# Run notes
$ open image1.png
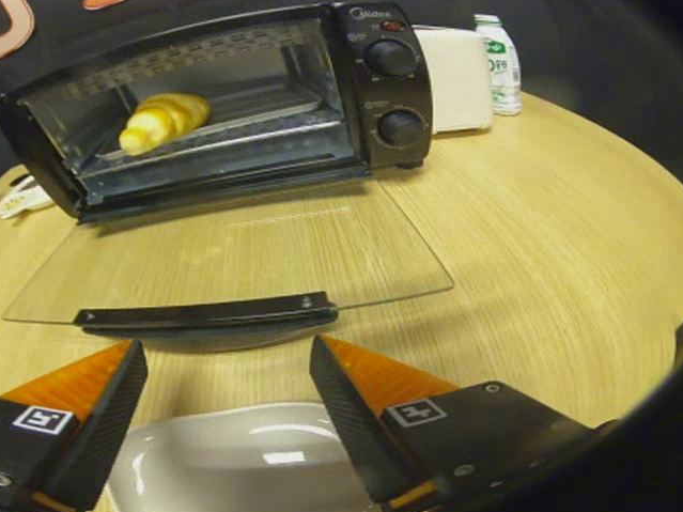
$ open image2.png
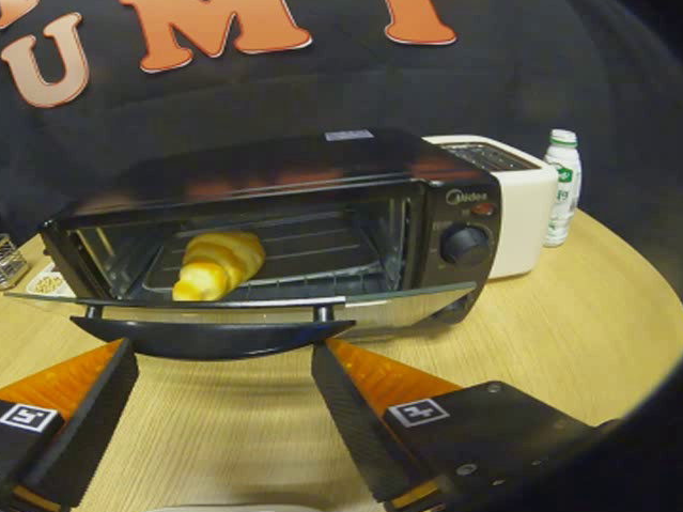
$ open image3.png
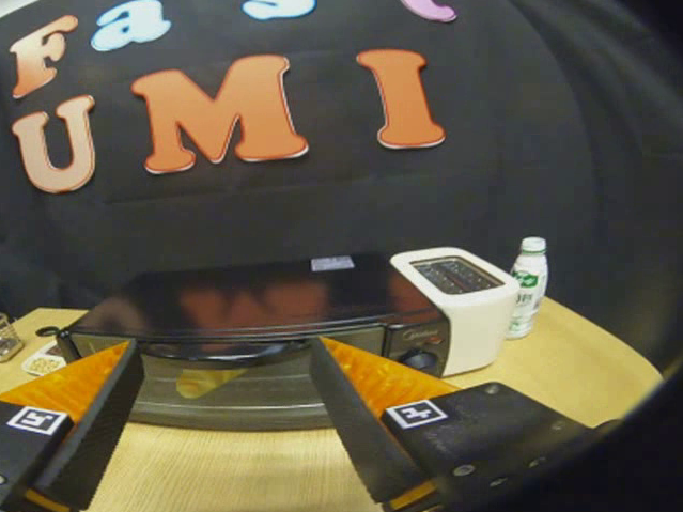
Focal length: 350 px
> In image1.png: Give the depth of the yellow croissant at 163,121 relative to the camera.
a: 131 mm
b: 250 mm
b: 250 mm
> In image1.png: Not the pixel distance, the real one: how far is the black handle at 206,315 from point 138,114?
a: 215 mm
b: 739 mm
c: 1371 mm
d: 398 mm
a: 215 mm
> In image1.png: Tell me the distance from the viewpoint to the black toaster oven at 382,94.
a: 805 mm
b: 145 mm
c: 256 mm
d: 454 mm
c: 256 mm
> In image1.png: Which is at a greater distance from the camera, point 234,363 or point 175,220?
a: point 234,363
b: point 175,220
b: point 175,220
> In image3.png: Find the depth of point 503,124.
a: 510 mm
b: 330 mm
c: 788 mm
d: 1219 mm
c: 788 mm
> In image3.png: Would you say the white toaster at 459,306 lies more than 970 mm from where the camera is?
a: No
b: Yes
a: No
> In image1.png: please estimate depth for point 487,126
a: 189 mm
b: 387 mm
b: 387 mm
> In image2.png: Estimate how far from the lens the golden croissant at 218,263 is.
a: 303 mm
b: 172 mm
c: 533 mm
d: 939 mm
a: 303 mm
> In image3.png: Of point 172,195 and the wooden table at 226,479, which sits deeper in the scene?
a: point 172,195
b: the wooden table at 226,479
a: point 172,195
